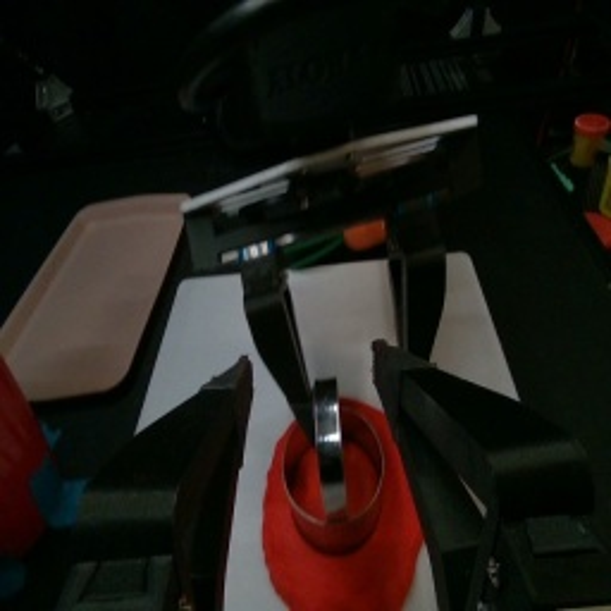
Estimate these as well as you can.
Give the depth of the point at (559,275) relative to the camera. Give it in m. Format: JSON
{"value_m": 0.323}
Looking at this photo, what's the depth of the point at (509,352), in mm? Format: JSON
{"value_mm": 287}
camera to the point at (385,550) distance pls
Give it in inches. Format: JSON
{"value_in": 8.3}
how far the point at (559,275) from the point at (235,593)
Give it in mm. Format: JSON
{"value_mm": 319}
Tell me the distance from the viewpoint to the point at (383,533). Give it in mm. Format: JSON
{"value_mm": 216}
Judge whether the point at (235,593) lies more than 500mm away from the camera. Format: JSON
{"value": false}
